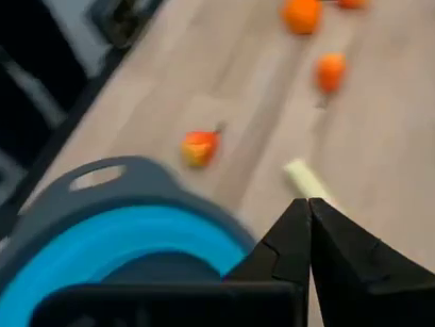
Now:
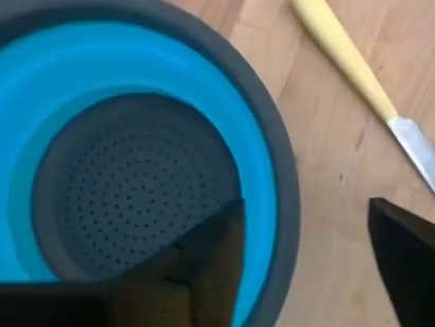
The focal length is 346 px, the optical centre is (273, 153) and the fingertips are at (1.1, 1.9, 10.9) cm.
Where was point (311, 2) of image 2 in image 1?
[305, 181]
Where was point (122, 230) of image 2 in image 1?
out of view
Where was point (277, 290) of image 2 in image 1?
out of view
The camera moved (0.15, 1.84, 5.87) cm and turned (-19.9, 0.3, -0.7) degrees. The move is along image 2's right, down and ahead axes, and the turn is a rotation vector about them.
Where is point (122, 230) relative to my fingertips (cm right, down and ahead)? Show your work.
In image 1: out of view, so can't triangulate
Depth by eye ≈ 22.0 cm
Right of the camera = (x - centre x) × depth / focal length = (122 - 273) × 22.0 / 346 = -9.6 cm
Down from the camera = (y - centre y) × depth / focal length = (230 - 153) × 22.0 / 346 = 4.9 cm
From the fingertips = (right, down, depth) - fingertips = (-9.6, 4.9, 22.0) - (1.1, 1.9, 10.9) = (-10.7, 3.0, 11.1) cm
Between the fingers? no
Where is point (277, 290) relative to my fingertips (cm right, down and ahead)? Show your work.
In image 1: out of view, so can't triangulate
Depth by eye ≈ 14.4 cm
Right of the camera = (x - centre x) × depth / focal length = (277 - 273) × 14.4 / 346 = 0.2 cm
Down from the camera = (y - centre y) × depth / focal length = (290 - 153) × 14.4 / 346 = 5.7 cm
From the fingertips = (right, down, depth) - fingertips = (0.2, 5.7, 14.4) - (1.1, 1.9, 10.9) = (-0.9, 3.8, 3.5) cm
Between the fingers? no
